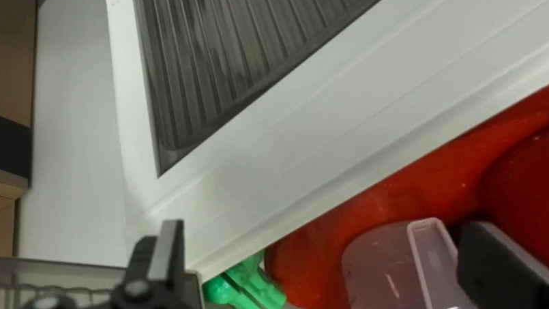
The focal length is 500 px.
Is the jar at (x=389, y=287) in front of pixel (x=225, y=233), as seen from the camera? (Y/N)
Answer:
N
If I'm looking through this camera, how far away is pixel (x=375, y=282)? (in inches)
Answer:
11.5 in
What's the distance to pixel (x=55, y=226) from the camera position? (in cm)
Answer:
98.1 cm
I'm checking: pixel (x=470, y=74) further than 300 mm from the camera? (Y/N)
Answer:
N
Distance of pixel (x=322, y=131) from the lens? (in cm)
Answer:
21.0 cm
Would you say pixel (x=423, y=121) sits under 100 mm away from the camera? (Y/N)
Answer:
N
